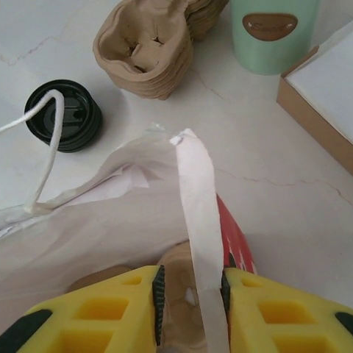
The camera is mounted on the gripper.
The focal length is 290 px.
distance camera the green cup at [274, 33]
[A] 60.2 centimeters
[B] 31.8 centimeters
B
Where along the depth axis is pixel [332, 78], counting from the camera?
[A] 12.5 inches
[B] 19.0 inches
A
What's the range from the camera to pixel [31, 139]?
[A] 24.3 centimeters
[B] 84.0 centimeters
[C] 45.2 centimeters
C
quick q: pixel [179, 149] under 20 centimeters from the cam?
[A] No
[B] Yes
B
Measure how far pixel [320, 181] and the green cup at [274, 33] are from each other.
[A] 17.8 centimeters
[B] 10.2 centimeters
A
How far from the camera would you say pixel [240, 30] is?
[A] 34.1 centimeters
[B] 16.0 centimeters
A
